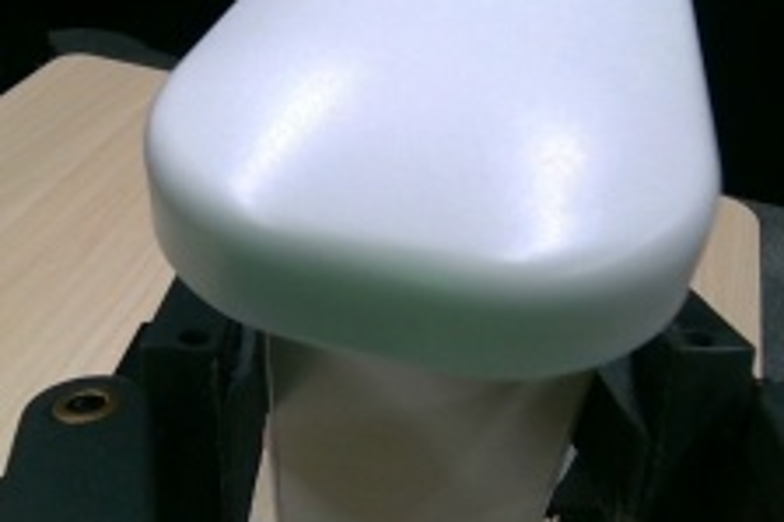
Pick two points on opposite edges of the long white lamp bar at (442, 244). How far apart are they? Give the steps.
Real size ~ 4.3 cm
Opposite edges: (194, 287), (714, 197)
Size in the image = sqrt((714 - 194)**2 + (287 - 197)**2) = 528 px
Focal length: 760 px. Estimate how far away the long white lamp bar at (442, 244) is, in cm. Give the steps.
Distance from the camera = focal length * real size / size in the image = 760 * 4.3 / 528 = 6.2 cm
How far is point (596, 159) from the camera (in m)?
0.062
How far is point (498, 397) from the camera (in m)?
0.085
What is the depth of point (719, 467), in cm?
7.9
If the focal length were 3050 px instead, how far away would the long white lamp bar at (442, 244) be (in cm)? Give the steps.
Distance from the camera = focal length * real size / size in the image = 3050 * 4.3 / 528 = 24.8 cm
